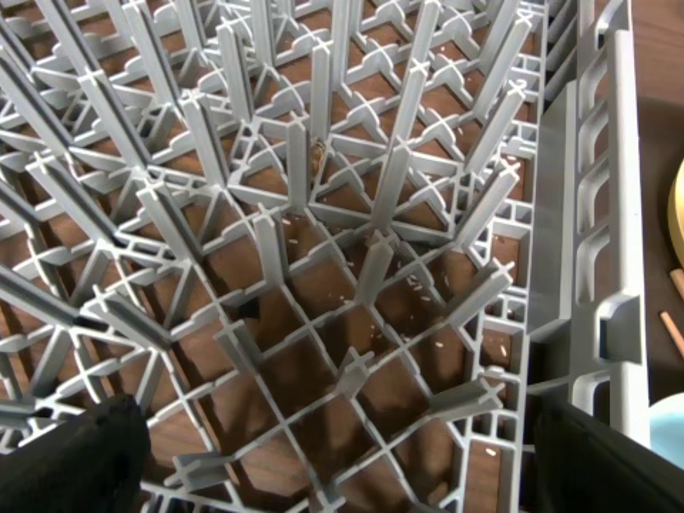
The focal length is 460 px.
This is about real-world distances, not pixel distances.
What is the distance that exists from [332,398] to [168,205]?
136 millimetres

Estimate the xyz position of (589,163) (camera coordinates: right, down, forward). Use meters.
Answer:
(0.139, -0.052, 0.259)

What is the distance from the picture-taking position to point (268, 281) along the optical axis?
0.890ft

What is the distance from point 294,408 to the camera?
10.17 inches

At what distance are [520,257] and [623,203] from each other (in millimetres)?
94

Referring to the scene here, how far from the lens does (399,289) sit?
0.290m

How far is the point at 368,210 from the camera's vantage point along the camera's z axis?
1.005 feet

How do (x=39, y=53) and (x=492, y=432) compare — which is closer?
(x=492, y=432)

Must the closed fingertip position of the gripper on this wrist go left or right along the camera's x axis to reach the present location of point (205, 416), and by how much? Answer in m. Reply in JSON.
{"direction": "left", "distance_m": 0.074}

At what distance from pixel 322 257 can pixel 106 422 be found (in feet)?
0.692

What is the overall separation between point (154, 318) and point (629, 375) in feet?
0.796

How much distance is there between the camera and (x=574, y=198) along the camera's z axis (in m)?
0.257

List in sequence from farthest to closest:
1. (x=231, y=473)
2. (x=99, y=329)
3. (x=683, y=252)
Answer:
(x=683, y=252), (x=99, y=329), (x=231, y=473)

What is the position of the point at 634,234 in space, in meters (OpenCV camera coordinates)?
(0.131, -0.010, 0.205)

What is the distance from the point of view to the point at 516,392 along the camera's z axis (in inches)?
10.23

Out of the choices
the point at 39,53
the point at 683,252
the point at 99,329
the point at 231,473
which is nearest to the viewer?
the point at 231,473

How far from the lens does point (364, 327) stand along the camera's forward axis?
278 mm

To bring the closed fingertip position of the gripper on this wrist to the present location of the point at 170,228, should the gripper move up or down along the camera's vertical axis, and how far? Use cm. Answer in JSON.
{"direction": "up", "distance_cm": 4.8}

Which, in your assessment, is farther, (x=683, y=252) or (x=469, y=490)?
(x=683, y=252)

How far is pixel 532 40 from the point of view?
1.231 feet

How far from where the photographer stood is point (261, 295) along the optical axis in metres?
0.281

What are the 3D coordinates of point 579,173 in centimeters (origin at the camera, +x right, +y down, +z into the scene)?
(13.4, -4.7, 26.0)

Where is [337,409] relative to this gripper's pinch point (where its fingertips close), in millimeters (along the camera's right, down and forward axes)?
(-2, 52, 164)

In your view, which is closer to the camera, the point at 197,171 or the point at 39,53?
the point at 197,171

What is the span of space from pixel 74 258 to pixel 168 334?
0.279ft

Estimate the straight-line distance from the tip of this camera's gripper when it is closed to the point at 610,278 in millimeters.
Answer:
169

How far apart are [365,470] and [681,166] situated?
29.5cm
